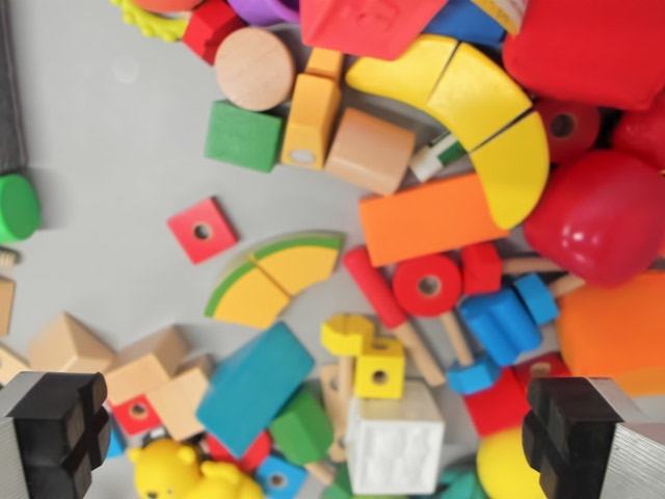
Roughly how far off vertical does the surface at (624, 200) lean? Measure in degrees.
70
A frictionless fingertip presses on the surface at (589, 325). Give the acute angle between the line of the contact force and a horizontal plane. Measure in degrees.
41
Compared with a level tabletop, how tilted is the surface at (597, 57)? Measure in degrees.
14
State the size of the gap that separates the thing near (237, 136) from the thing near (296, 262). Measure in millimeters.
46
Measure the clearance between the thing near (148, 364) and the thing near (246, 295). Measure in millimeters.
33
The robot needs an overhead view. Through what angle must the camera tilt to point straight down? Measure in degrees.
17
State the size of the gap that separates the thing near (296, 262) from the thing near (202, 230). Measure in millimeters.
14
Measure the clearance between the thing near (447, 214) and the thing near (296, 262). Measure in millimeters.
16
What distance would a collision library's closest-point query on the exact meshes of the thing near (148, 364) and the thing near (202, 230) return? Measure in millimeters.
49
